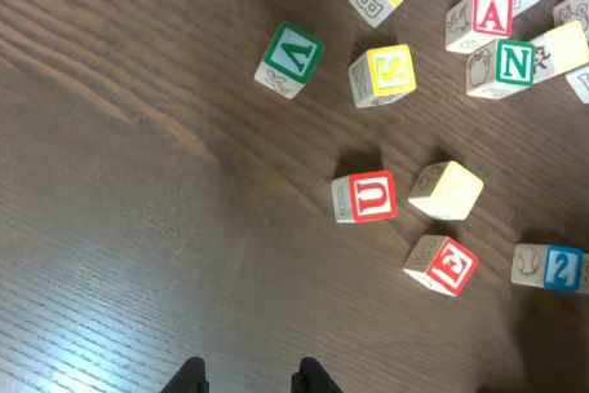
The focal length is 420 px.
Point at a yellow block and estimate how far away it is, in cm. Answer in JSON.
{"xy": [389, 58], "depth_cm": 26.6}
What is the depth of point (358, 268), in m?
0.298
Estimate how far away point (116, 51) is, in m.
0.269
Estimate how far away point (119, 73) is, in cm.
26.9
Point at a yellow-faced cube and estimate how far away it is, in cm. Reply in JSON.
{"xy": [448, 186], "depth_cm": 27.4}
